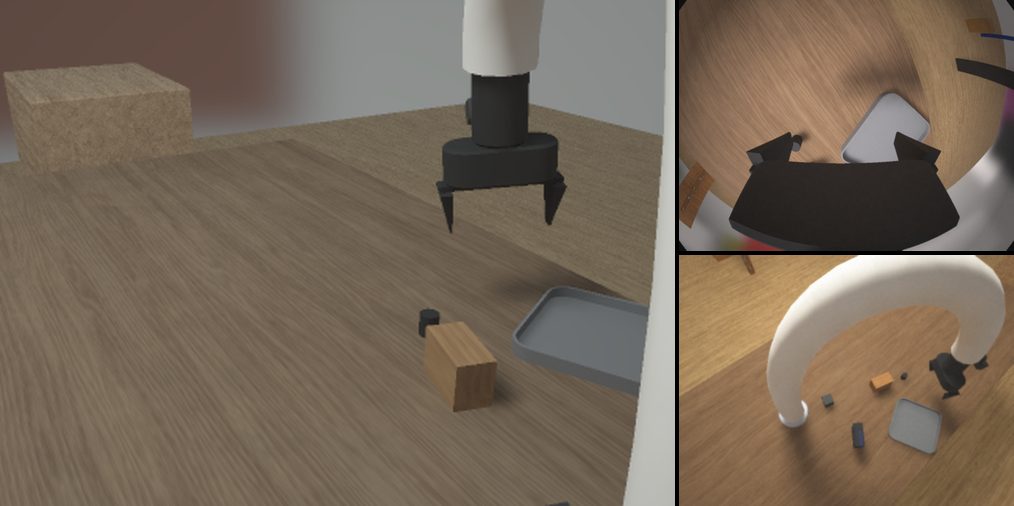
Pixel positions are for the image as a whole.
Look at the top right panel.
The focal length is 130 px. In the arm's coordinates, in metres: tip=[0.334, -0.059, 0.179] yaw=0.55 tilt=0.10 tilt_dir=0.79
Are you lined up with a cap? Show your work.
Cap: pixel (797, 143)
Going straight down, the gripper lands at: (837, 105)
Offset right in the image ~ -0.067 m
Offset up in the image ~ -0.050 m
Image right, in the arm's axes = (cos(yaw), sin(yaw)) = (cos(0.55), sin(0.55)) = (0.853, 0.523)
Image up, in the arm's axes = (-sin(yaw), cos(yaw)) = (-0.523, 0.853)
Move = offset right * image right + offset up * image up = -0.067 * (0.853, 0.523) + (-0.050) * (-0.523, 0.853) = (-0.031, -0.078) m
New position = tip + move = (0.334, -0.059) + (-0.031, -0.078) = (0.303, -0.137) m
Distance to move = sqrt((-0.031)**2 + (-0.078)**2) = 0.084 m
Lined up (within 0.02 m)? 0.084 >= 0.02, so no
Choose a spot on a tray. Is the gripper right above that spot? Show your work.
Tray: pixel (883, 130)
Going straight down, the gripper lands at: (837, 105)
Offset right in the image ~ 0.082 m
Offset up in the image ~ -0.048 m
Image right, in the arm's axes = (cos(yaw), sin(yaw)) = (cos(0.55), sin(0.55)) = (0.853, 0.523)
Image up, in the arm's axes = (-sin(yaw), cos(yaw)) = (-0.523, 0.853)
Move = offset right * image right + offset up * image up = 0.082 * (0.853, 0.523) + (-0.048) * (-0.523, 0.853) = (0.095, 0.002) m
New position = tip + move = (0.334, -0.059) + (0.095, 0.002) = (0.429, -0.057) m
Distance to move = sqrt(0.095**2 + 0.002**2) = 0.095 m
Lined up (within 0.02 m)? 0.095 >= 0.02, so no
